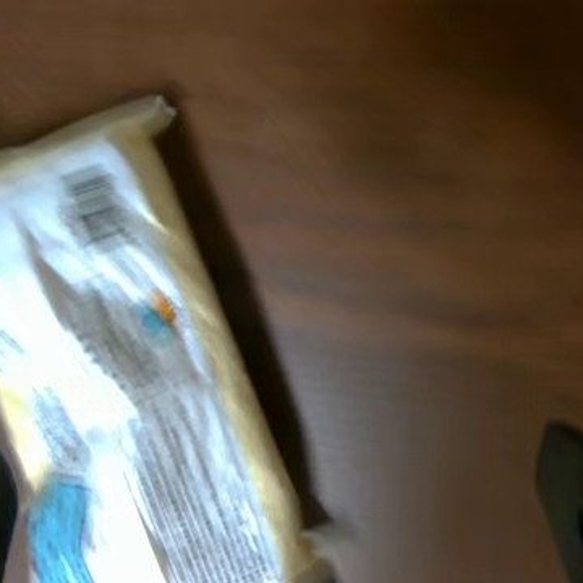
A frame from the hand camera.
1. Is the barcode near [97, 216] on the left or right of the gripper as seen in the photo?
left
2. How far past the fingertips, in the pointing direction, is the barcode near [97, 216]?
109 millimeters
